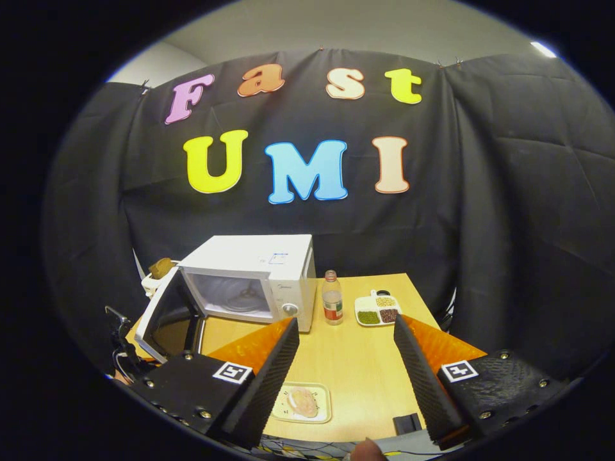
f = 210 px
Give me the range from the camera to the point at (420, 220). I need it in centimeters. About 81.1 cm.
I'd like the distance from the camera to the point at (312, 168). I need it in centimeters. 78.5 cm from the camera.
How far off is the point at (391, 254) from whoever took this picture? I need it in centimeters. 85.5 cm or so.
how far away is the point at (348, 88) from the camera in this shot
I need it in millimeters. It's 699 mm away.
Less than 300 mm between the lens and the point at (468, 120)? No.
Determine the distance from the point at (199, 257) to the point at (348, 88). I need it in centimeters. Around 97.5 cm, point to point.
